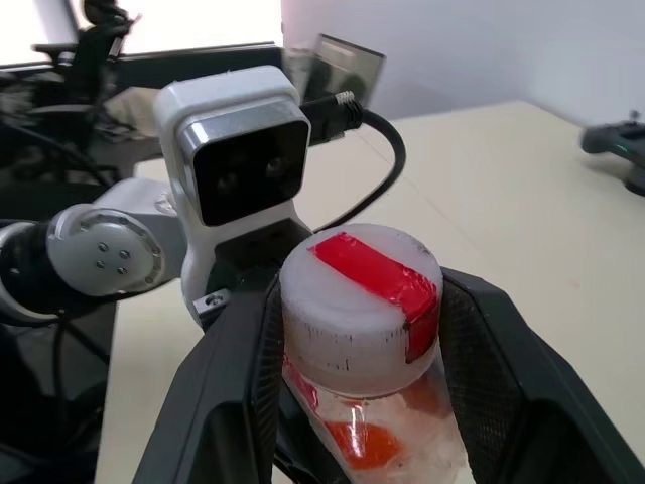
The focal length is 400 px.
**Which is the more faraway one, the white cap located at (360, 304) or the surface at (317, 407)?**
the surface at (317, 407)

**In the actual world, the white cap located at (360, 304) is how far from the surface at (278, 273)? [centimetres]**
2.5 cm

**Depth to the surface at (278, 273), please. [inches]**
3.9 in

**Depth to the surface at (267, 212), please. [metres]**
0.160 m

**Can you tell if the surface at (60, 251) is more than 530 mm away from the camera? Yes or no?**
no

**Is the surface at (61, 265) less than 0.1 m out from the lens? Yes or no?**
no

